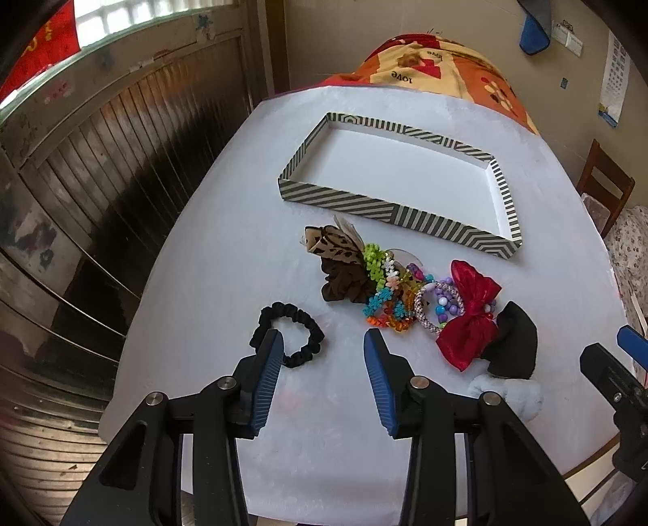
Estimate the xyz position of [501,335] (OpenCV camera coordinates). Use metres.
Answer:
(0.168, 0.061, 0.188)

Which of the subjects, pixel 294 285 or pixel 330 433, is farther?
pixel 294 285

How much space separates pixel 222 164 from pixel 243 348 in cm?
31.0

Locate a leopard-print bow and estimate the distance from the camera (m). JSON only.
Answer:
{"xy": [332, 243], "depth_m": 0.206}

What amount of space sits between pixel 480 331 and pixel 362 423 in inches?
5.62

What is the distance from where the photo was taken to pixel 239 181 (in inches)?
13.58

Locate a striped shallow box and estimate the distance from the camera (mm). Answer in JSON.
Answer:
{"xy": [356, 206], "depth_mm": 295}

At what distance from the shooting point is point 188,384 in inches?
7.95

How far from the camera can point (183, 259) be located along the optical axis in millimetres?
275

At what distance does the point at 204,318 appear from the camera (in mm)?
238

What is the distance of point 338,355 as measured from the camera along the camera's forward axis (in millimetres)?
223

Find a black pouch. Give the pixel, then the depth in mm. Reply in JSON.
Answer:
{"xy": [512, 338], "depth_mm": 178}

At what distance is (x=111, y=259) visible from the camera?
0.28 m

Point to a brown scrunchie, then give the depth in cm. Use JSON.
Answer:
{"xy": [344, 285], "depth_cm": 23.1}

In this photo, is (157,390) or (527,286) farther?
(527,286)

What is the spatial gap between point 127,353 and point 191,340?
0.10m

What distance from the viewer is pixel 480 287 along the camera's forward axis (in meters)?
0.23

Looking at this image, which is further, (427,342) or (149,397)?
(427,342)

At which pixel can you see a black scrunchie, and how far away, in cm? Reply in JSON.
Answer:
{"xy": [299, 324], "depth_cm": 23.8}

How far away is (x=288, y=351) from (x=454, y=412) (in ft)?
0.59

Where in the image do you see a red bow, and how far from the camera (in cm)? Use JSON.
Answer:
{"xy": [472, 313], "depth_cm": 21.5}

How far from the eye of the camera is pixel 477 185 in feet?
1.16

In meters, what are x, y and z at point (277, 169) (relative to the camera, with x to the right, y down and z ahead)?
(-0.072, -0.158, 0.359)
